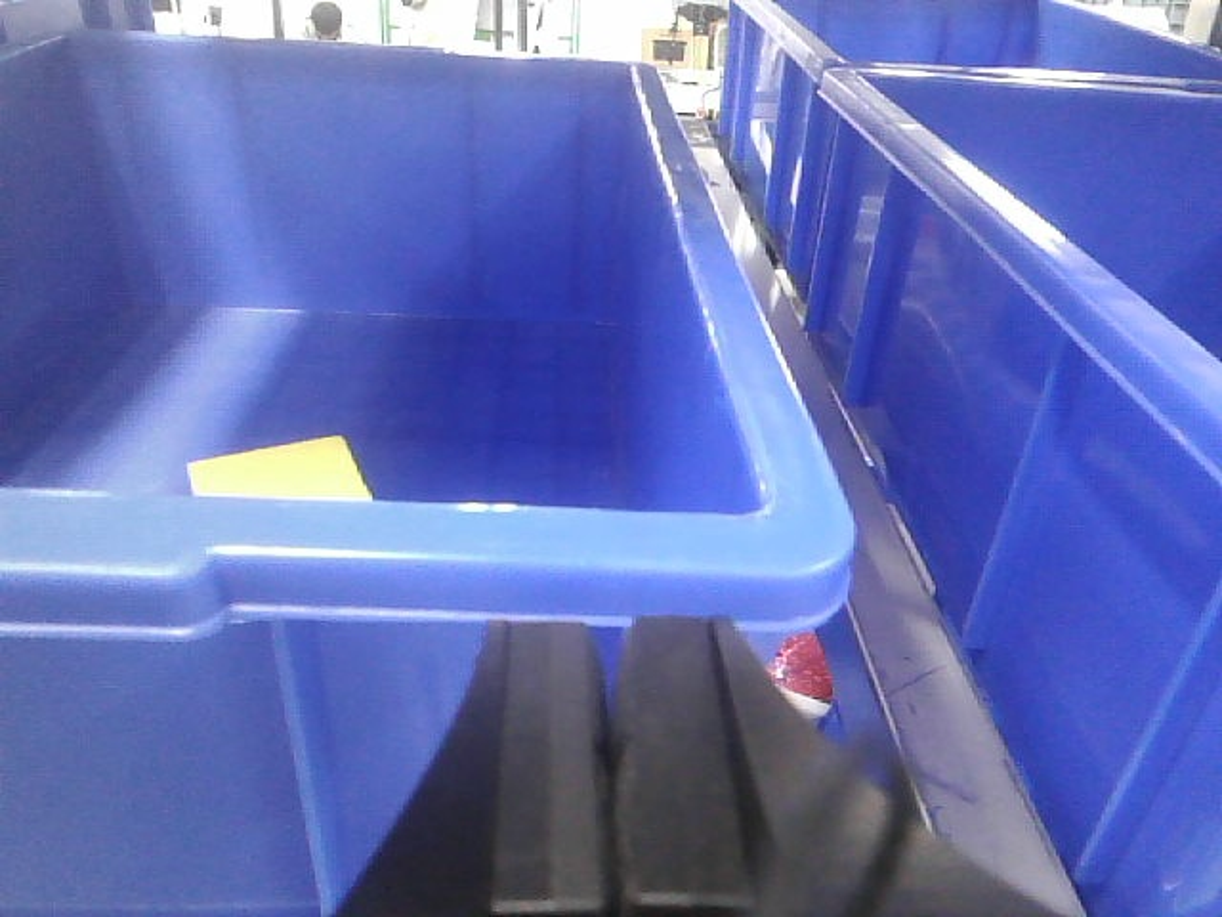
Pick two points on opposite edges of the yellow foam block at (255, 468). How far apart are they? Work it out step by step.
Real size: about 6.3 cm
Edges: (188, 468), (358, 468)
Size in pixels = 358 - 188 = 170 px
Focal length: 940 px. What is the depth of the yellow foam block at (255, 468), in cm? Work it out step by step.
Depth = focal length * real size / size in pixels = 940 * 6.3 / 170 = 34.8 cm
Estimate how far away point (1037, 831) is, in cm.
30.7
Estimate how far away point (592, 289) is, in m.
0.606
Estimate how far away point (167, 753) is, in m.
0.188
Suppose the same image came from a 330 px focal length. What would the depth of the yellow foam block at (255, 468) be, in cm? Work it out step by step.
Depth = focal length * real size / size in pixels = 330 * 6.3 / 170 = 12.2 cm
